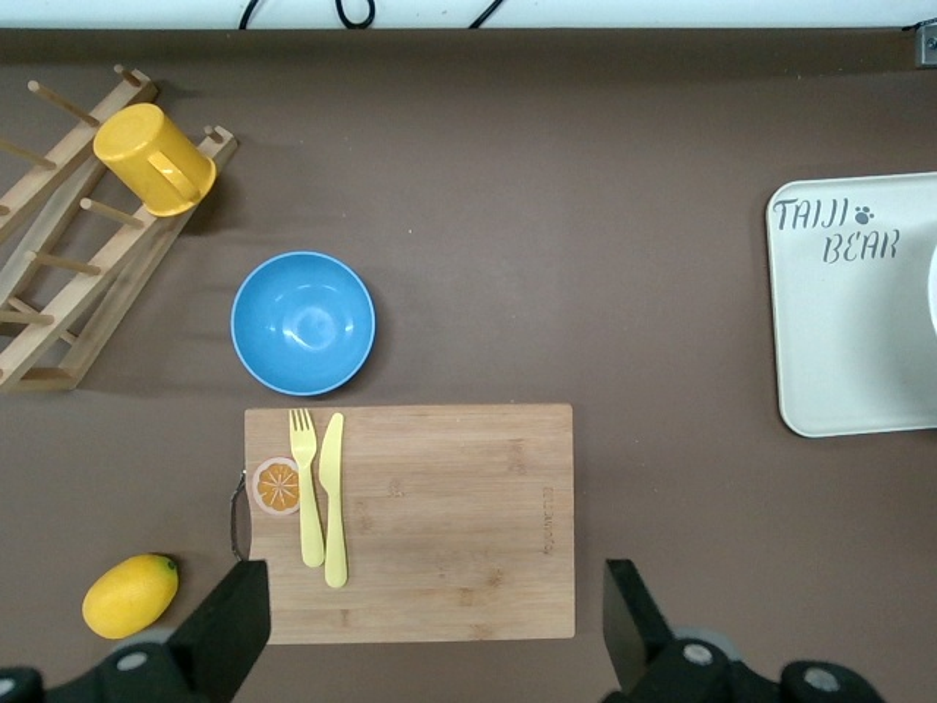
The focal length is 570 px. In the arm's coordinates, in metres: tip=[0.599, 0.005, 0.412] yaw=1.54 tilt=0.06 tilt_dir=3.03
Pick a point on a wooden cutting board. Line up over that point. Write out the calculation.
Wooden cutting board: at (438, 513)
Going straight down, the gripper lands at: (462, 409)
Gap right in the image ≈ -0.026 m
Gap up in the image ≈ -0.103 m
Image right, in the arm's axes = (cos(yaw), sin(yaw)) = (cos(1.54), sin(1.54)) = (0.031, 1.000)
Image up, in the arm's axes = (-sin(yaw), cos(yaw)) = (-1.000, 0.031)
Move = gap right × image right + gap up × image up = -0.026 × (0.031, 1.000) + (-0.103) × (-1.000, 0.031) = (0.102, -0.029) m
Target = tip + move = (0.599, 0.005) + (0.102, -0.029) = (0.701, -0.024) m
Length of the move = √(0.102² + (-0.029)²) = 0.106 m
Lined up already (within 0.02 m)? 0.106 ≥ 0.02, so no
